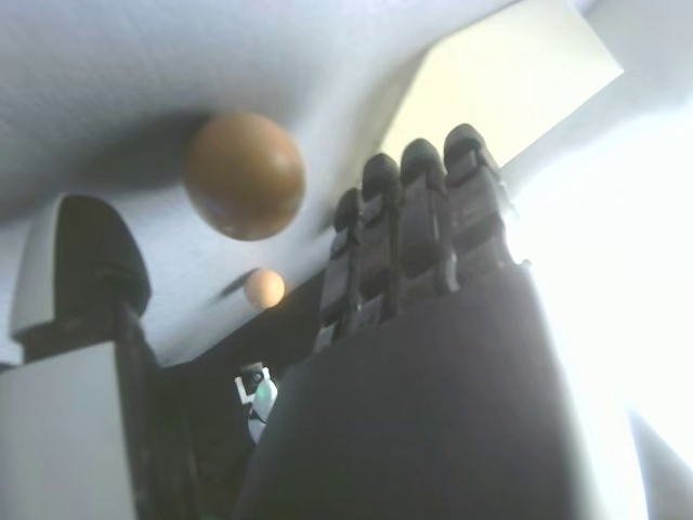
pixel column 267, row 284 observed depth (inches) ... 15.5
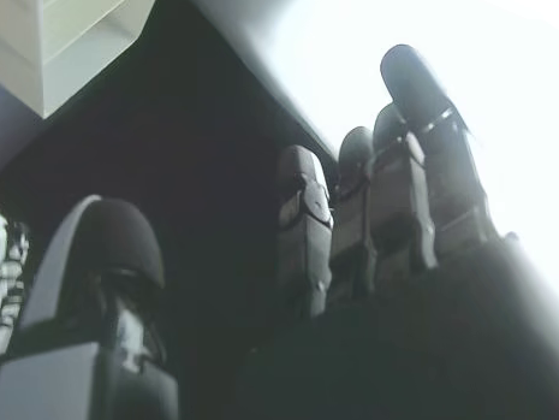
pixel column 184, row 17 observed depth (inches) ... 31.6
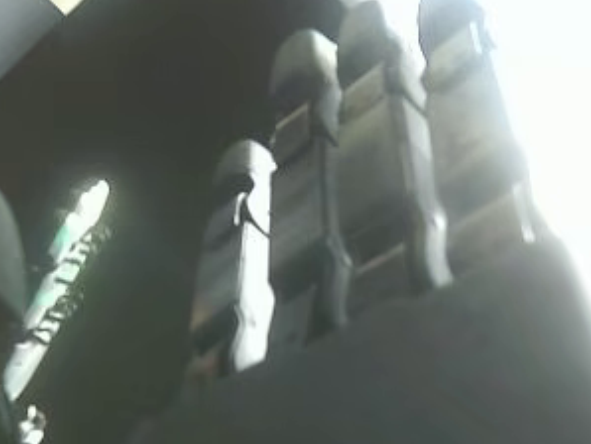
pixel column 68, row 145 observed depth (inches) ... 36.2
